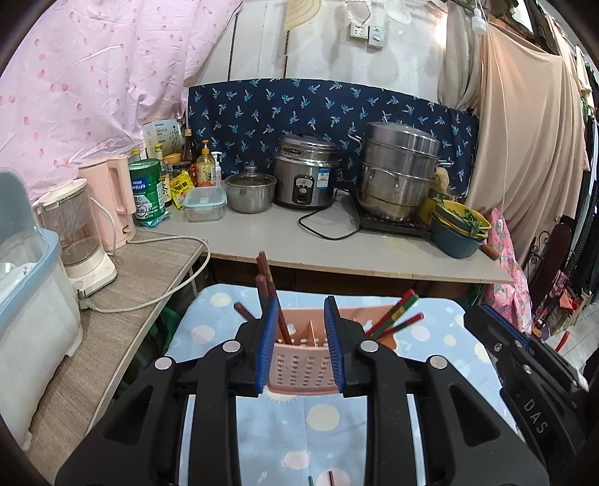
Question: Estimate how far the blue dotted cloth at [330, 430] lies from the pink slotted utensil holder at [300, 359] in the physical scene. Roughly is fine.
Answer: 0.14 m

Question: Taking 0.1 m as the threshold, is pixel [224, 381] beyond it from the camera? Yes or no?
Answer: No

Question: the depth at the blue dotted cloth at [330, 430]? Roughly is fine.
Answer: 0.26 m

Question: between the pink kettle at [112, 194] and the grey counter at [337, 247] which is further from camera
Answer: The grey counter

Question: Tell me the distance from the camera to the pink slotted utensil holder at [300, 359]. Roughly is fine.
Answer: 0.26 m

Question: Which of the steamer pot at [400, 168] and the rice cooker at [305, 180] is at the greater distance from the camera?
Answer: The rice cooker

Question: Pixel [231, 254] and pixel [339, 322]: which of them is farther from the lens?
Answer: Pixel [231, 254]

